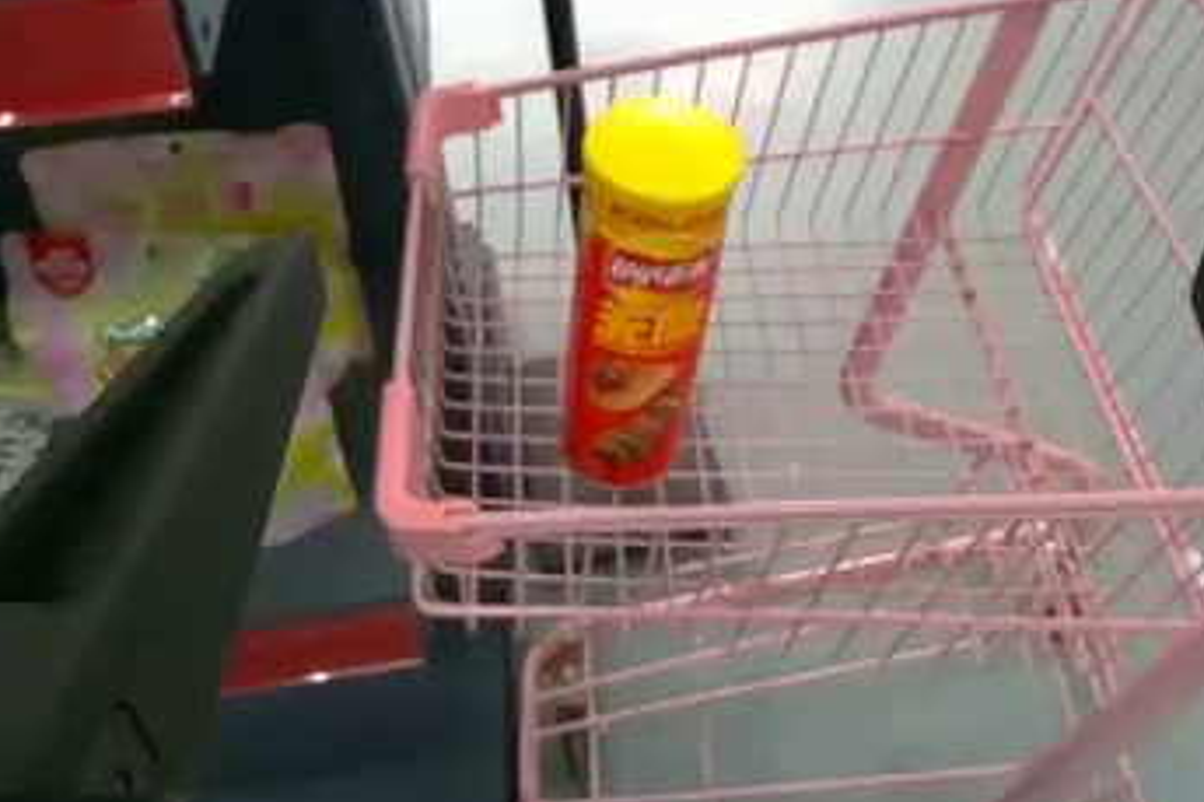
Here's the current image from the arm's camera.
**Question:** How wide is the yellow lid seen at 666,152 from the gripper's point of view (m)? Answer in a sentence.
**Answer:** Measured across, the yellow lid seen at 666,152 comes to 0.065 m.

**Question:** Report the depth value at the yellow lid seen at 666,152. [m] Answer in a sentence.
**Answer:** By my estimate, the yellow lid seen at 666,152 is 0.484 m from the camera.

